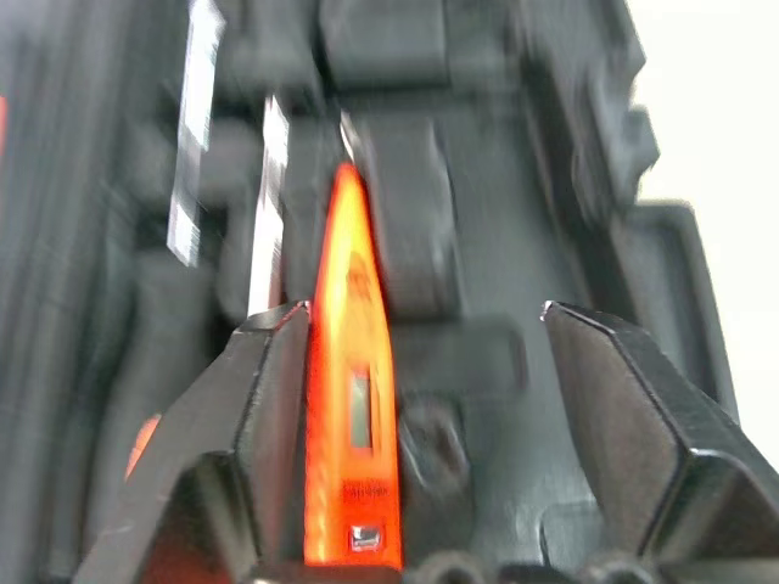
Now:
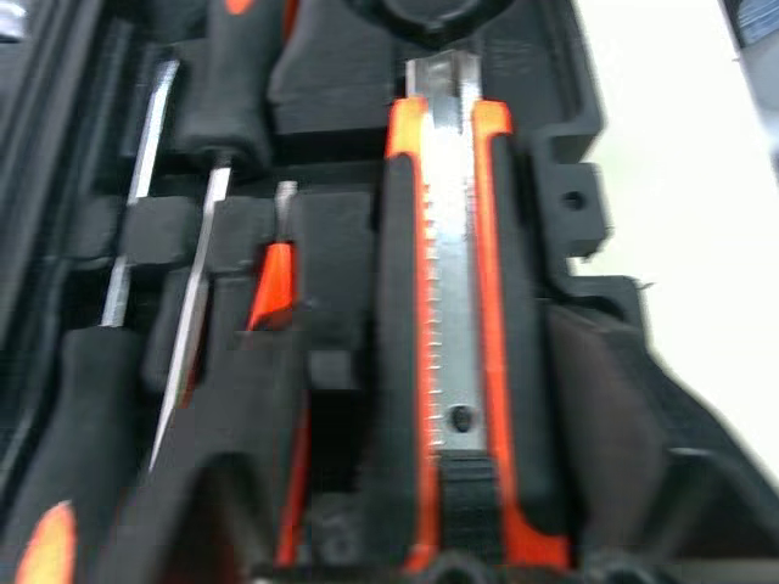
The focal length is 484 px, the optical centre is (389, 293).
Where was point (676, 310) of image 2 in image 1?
[708, 233]
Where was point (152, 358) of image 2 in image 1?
[229, 283]
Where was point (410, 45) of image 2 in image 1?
out of view
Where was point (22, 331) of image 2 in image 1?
[90, 260]
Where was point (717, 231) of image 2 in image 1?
[739, 162]
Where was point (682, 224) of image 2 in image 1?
[708, 156]
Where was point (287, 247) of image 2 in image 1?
[357, 173]
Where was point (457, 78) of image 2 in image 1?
[506, 13]
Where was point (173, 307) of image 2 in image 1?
[244, 234]
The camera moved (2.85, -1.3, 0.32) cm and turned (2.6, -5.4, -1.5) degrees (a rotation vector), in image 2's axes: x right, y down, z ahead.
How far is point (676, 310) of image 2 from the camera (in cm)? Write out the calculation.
In image 1: (708, 233)
Lens distortion: small
Without the rotation = (708, 233) rotated by (-2.6, 5.4, 1.5) degrees = (778, 261)
Shift in x = 778 - 676 = 102 px
Pixels from centre = 778 - 389 = 389 px
Depth = (focal length × move right - pixels from centre × move ahead) / shift = (484 × 2.85 - 389 × 0.32) / 102 = (1379.4 - 124.48) / 102 = 1254.92 / 102 = 12.3 cm
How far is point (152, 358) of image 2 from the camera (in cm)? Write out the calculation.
In image 1: (229, 283)
Lens distortion: small
Without the rotation = (229, 283) rotated by (-2.6, 5.4, 1.5) degrees = (278, 301)
Shift in x = 278 - 152 = 126 px
Pixels from centre = 278 - 389 = -111 px
Depth = (focal length × move right - pixels from centre × move ahead) / shift = (484 × 2.85 - (-111) × 0.32) / 126 = (1379.4 - (-35.52)) / 126 = 1414.92 / 126 = 11.2 cm
